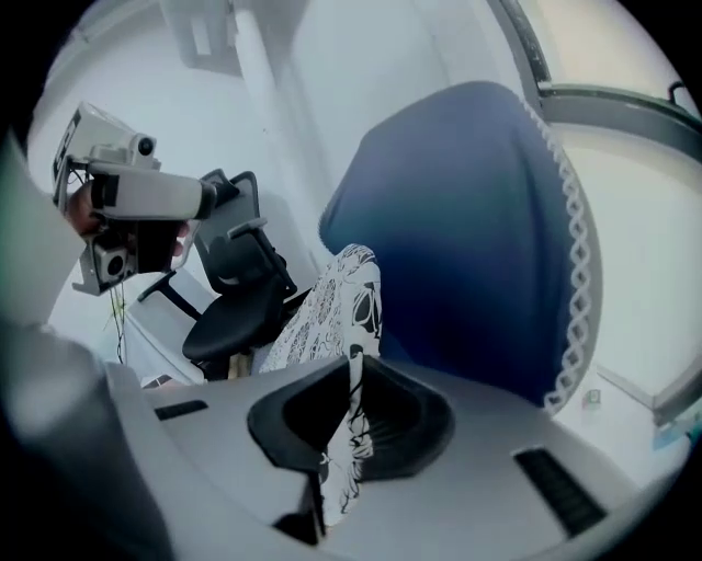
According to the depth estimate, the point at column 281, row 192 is 97.0 cm from the camera.
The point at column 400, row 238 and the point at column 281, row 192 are 106.2 cm apart.
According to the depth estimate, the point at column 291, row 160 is 61.1 cm from the camera.
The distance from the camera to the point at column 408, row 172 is 18.2 cm.
